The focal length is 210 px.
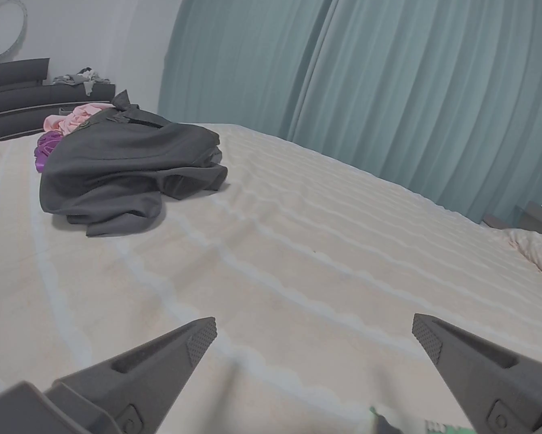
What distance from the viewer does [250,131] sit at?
3.486 ft

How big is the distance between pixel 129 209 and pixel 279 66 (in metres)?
1.436

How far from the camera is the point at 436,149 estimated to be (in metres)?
0.911

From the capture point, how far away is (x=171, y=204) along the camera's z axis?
283 mm

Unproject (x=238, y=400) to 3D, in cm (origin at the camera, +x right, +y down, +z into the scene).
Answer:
(-2.5, 11.1, 10.4)

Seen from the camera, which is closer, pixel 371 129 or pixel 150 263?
pixel 150 263

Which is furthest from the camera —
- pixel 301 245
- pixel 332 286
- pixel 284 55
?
pixel 284 55

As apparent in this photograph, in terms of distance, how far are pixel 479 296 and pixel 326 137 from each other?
1.193 m

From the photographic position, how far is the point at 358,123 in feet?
3.623

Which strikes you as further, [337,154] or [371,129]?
[337,154]

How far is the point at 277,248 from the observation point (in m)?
0.251

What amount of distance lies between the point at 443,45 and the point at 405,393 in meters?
1.492

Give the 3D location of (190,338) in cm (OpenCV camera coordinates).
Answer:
(-3.5, 4.9, 7.9)

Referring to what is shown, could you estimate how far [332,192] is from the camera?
0.490 metres

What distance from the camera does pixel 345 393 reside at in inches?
4.39

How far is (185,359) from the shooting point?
0.075 metres

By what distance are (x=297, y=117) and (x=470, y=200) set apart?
1.204m

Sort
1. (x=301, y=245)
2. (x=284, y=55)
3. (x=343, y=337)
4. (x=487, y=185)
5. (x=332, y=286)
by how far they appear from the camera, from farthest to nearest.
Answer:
(x=284, y=55) → (x=487, y=185) → (x=301, y=245) → (x=332, y=286) → (x=343, y=337)

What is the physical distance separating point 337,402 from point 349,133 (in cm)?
129.1

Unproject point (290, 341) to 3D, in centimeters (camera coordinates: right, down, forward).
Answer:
(1.2, 9.6, 14.7)

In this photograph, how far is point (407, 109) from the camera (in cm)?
93.0

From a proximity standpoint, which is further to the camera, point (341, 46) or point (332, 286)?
point (341, 46)

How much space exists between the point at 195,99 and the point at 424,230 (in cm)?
199.9
